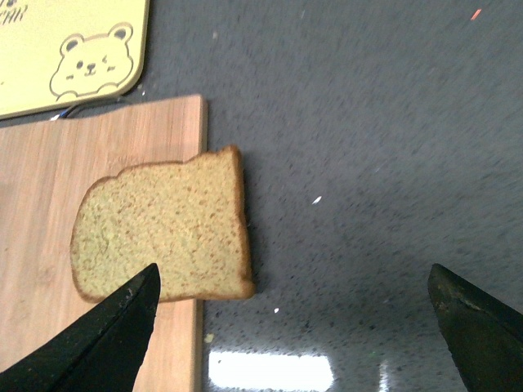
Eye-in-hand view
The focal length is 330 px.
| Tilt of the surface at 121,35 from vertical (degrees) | 89 |
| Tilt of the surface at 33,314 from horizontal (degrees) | 2 |
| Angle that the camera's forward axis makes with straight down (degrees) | 22 |
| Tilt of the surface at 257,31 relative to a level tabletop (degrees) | 0 |
